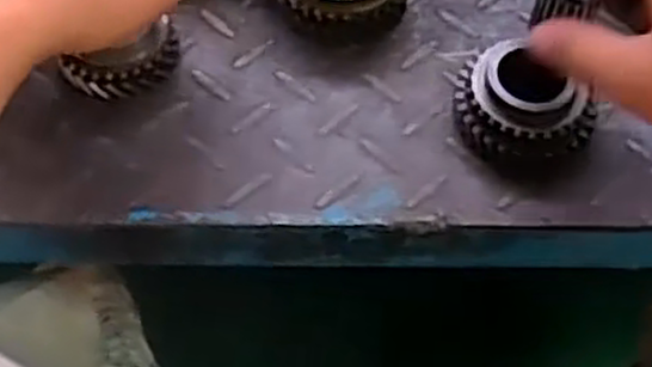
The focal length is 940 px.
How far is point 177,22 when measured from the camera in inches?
18.12

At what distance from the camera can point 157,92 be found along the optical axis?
17.38 inches

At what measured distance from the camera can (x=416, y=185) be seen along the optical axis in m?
0.413

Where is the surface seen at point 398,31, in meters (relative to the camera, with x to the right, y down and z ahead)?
(0.036, -0.076, 0.464)

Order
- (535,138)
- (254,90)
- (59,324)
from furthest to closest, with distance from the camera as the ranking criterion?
(59,324), (254,90), (535,138)

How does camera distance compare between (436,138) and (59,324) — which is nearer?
(436,138)

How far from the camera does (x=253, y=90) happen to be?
0.442 meters

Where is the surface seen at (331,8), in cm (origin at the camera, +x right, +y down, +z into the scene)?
(0.3, -8.2, 43.8)

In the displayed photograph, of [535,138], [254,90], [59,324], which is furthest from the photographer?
[59,324]

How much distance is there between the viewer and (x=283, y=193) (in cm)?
41.0

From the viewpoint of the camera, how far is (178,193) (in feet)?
1.370

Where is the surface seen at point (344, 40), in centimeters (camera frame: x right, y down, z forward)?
(0.9, -7.0, 45.9)

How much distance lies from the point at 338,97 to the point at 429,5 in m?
0.076

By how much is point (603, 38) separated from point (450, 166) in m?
0.101

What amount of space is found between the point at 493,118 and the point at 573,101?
0.121 feet

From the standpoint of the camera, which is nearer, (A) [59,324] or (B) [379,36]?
(B) [379,36]

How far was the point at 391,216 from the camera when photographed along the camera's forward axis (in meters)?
0.406

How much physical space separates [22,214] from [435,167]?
0.179 metres

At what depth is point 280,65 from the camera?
0.448 meters

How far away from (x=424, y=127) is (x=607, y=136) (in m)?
0.083

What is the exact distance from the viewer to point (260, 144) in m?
0.428

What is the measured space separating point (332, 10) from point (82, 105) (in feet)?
0.406

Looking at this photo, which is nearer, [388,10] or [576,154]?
[576,154]
